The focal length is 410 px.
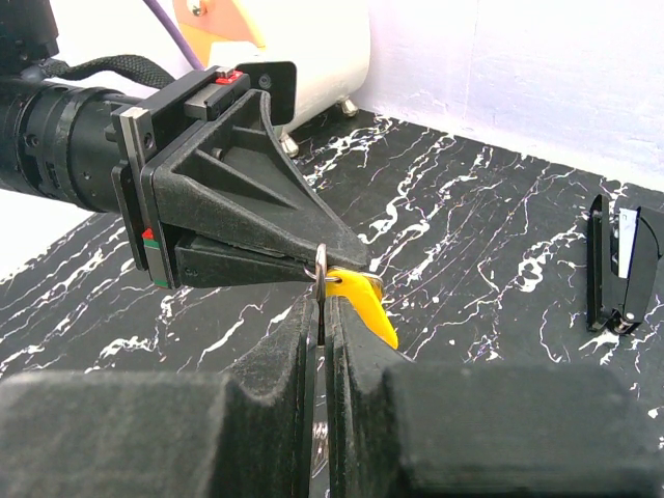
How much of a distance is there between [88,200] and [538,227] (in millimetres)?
425

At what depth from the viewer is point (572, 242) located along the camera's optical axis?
1.387ft

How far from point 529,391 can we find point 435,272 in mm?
407

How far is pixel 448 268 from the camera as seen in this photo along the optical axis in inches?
16.94

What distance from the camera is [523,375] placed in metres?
0.03

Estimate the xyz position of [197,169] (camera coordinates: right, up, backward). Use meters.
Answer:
(-0.053, 0.033, -0.160)

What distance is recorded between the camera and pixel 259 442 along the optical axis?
0.05m

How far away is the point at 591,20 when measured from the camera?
0.40 metres

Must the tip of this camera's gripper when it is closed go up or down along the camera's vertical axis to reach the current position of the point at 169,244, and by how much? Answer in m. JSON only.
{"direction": "up", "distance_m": 0.020}

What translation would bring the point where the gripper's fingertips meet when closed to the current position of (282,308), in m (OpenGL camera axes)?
(-0.045, -0.042, -0.285)

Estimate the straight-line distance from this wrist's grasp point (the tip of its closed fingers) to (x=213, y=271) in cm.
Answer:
4.7

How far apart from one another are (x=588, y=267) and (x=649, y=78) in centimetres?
19.5

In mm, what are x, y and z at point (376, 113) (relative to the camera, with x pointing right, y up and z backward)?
(69, 223, -652)

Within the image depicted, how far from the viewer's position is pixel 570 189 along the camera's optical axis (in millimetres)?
472

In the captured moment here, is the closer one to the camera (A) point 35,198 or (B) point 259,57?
(B) point 259,57

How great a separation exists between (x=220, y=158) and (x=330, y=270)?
2.82 inches

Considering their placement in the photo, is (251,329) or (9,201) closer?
(251,329)

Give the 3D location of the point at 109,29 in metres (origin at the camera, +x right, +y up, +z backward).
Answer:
(-0.310, 0.309, -0.559)

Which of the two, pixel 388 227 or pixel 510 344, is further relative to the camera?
pixel 388 227

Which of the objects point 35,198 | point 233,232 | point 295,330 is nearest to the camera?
point 295,330

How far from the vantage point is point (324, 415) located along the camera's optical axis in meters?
0.35

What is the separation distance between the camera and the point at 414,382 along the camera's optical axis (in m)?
0.04

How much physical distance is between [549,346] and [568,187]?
21.6cm

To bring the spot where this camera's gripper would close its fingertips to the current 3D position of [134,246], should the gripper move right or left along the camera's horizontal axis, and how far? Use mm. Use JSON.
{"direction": "left", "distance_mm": 73}

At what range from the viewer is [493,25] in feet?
1.51

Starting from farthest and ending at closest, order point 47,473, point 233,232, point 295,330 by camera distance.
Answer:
point 233,232 → point 295,330 → point 47,473

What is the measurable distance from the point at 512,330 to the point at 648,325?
0.11 m
